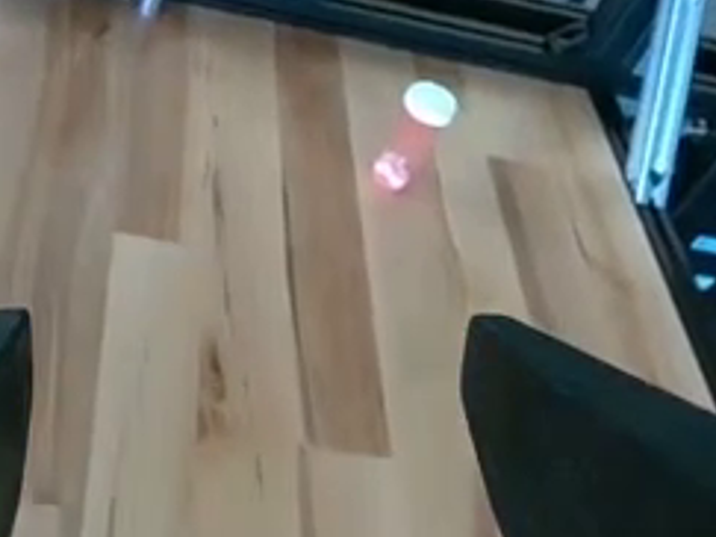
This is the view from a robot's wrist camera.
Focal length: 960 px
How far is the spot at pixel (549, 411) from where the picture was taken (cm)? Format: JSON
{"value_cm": 9.3}
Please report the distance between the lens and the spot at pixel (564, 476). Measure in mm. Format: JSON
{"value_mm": 92}
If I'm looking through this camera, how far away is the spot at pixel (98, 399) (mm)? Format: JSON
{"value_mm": 399}
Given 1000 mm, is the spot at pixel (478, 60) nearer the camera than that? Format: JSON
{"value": true}
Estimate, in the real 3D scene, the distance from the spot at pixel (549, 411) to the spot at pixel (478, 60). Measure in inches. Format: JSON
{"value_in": 23.2}
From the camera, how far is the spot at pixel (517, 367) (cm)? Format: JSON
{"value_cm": 9.8}
